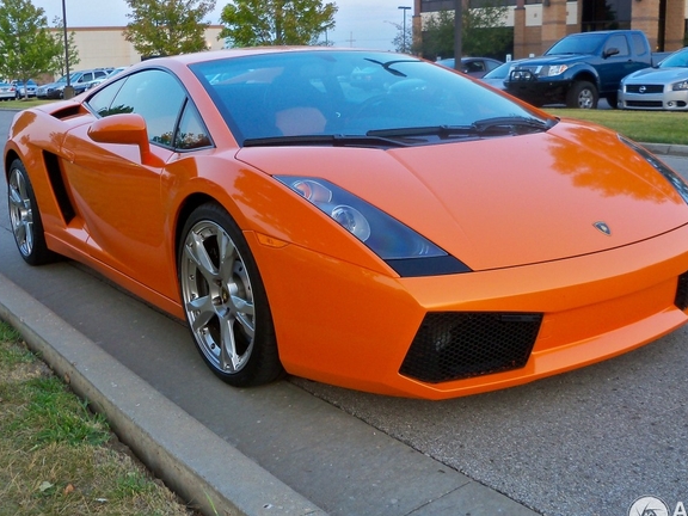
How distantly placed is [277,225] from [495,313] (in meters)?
0.79

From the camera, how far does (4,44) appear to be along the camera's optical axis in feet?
173

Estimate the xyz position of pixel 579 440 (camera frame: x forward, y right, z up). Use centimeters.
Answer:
(274, 76, -59)

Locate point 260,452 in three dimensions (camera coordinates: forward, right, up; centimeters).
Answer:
(283, -28, -64)

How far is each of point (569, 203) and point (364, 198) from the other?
2.43ft

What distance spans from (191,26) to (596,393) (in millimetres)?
35067

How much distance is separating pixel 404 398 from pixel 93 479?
1.13 meters

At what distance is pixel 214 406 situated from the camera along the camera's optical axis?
3.20 m

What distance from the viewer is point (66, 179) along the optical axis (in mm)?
4653

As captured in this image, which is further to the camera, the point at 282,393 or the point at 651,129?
the point at 651,129

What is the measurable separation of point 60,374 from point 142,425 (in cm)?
83

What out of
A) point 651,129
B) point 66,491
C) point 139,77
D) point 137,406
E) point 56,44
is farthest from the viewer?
point 56,44

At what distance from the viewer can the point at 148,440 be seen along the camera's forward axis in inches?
108

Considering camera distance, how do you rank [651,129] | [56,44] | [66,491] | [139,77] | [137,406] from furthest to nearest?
[56,44] → [651,129] → [139,77] → [137,406] → [66,491]

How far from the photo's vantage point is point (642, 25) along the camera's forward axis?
41.4 meters

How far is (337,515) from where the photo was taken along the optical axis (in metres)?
2.41

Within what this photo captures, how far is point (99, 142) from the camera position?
4006 millimetres

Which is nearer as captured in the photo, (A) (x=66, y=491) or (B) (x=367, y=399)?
(A) (x=66, y=491)

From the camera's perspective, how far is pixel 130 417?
9.44ft

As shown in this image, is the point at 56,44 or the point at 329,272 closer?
the point at 329,272

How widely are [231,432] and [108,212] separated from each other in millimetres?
1590

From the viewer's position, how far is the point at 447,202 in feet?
9.51

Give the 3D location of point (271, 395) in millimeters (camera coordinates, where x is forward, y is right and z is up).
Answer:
(3247, -275, -525)
